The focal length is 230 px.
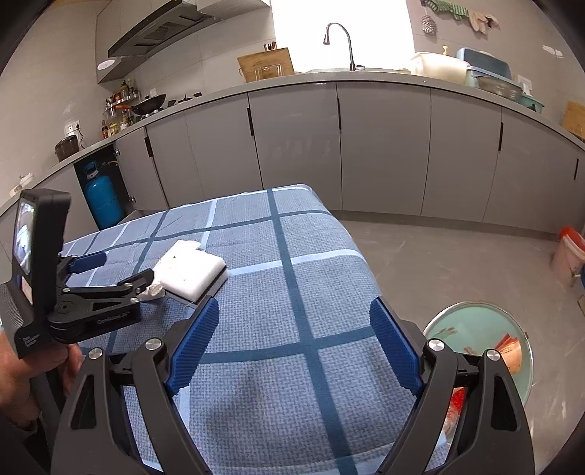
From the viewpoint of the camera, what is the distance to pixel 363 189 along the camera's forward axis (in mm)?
1066

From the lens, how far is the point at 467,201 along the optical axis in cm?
90.6

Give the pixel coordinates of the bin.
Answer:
(479, 336)

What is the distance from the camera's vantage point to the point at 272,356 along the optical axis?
0.522ft

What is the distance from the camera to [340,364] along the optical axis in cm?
14.5

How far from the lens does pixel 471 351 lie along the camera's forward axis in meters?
0.286

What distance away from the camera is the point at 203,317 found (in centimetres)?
9.7

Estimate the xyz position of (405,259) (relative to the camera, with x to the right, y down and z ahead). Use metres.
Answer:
(0.506, 0.089, 0.928)

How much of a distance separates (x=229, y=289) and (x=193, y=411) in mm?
132

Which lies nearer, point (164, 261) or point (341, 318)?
point (341, 318)

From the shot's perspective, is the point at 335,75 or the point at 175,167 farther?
the point at 175,167

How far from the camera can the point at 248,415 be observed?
120 millimetres

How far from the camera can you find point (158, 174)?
4.454ft

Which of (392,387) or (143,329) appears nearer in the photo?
(392,387)

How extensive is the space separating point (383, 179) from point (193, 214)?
2.990 feet

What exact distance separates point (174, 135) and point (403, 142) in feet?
4.175

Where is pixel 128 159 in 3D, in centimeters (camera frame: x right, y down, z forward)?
(-127.8, -63.1, 133.0)

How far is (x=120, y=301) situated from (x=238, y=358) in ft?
0.342
